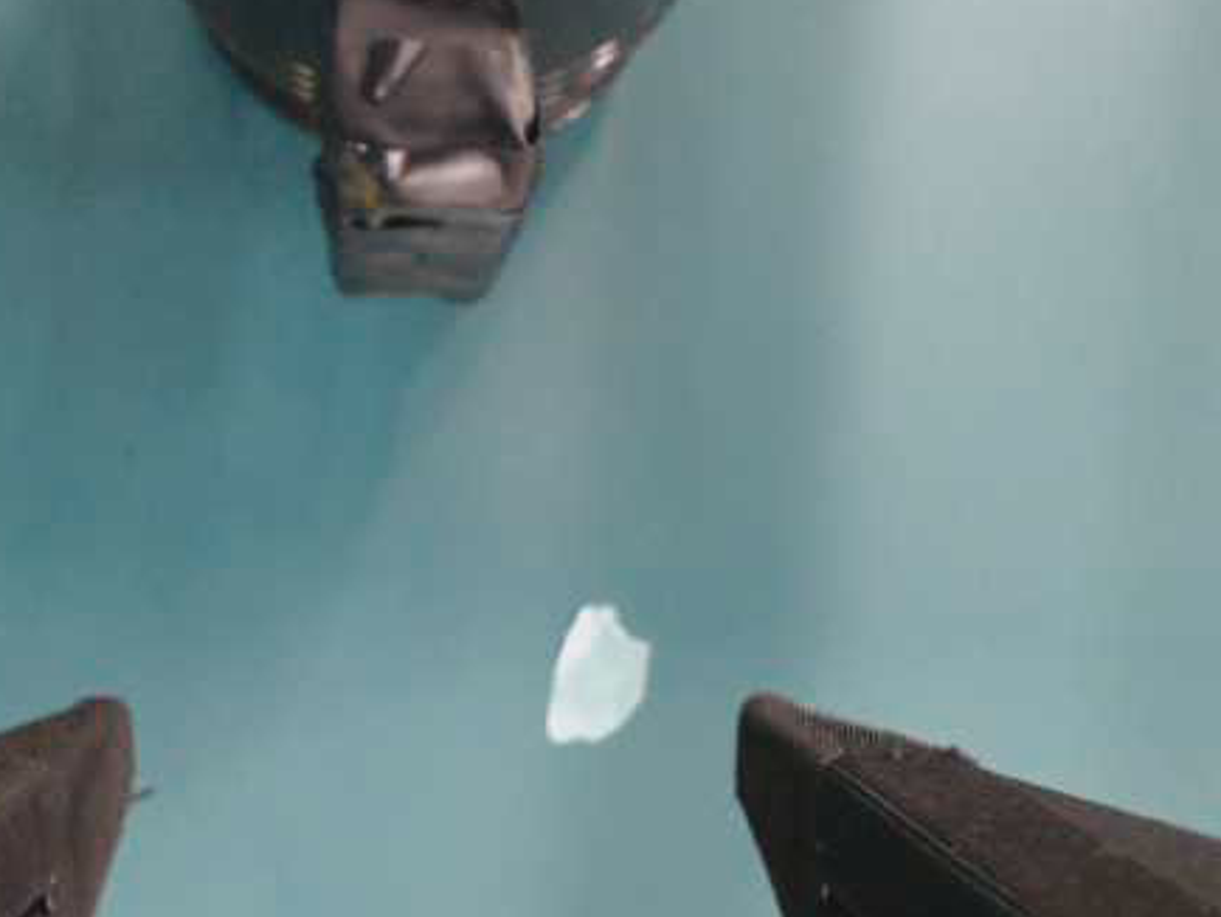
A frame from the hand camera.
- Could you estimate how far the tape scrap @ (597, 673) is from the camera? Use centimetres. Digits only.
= 23.9
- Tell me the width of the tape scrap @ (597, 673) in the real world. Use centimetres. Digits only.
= 1.3
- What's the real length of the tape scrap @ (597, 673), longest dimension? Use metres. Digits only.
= 0.018
